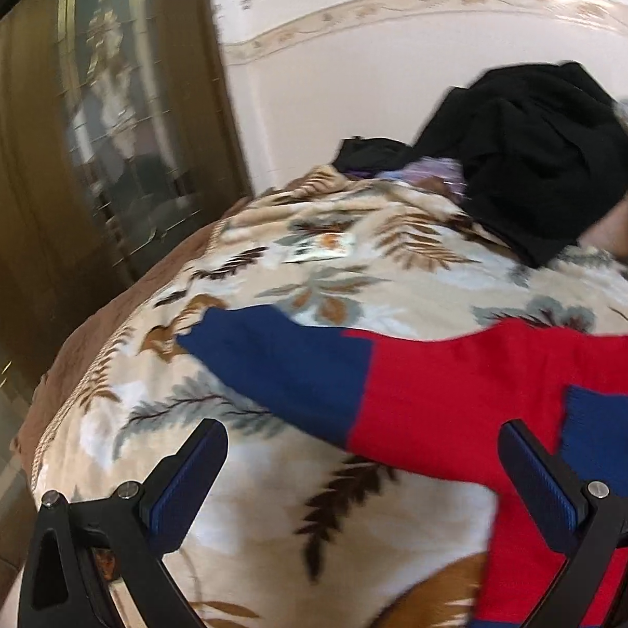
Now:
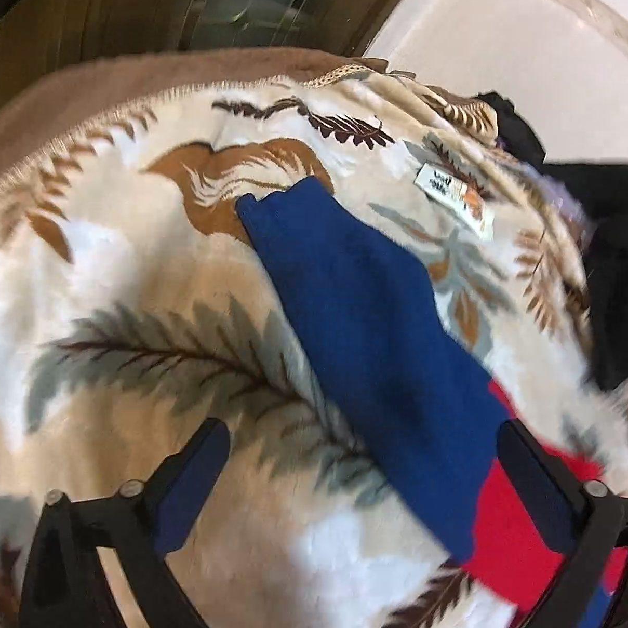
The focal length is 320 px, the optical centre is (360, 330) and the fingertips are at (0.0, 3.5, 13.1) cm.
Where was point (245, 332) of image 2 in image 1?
[192, 384]
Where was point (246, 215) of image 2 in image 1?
[184, 343]
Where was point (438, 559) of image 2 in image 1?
[338, 457]
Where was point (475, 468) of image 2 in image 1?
[350, 392]
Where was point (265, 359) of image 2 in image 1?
[201, 390]
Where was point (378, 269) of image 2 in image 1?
[249, 325]
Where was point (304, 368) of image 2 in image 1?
[219, 385]
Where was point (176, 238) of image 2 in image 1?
[159, 370]
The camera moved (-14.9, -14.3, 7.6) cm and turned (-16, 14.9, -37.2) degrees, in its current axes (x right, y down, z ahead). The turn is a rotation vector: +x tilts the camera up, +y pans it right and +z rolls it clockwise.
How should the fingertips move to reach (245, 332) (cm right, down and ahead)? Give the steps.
In image 1: (192, 384)
Lens distortion: too large to triangulate
Estimated depth ~ 14.2 cm
Right of the camera ~ -5.3 cm
Down from the camera ~ 0.1 cm
From the fingertips = (right, down, depth) - fingertips = (-5.3, 0.1, 14.2) - (0.0, 3.5, 13.1) = (-5.3, -3.4, 1.1) cm
Is that point where the fingertips would close? no
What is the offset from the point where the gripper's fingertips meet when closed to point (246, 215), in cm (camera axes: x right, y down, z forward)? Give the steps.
In image 1: (184, 343)
Lens distortion: too large to triangulate
Estimated depth ~ 16.7 cm
Right of the camera ~ -6.5 cm
Down from the camera ~ -6.6 cm
From the fingertips = (right, down, depth) - fingertips = (-6.5, -6.6, 16.7) - (0.0, 3.5, 13.1) = (-6.5, -10.1, 3.6) cm
Is that point where the fingertips would close? no
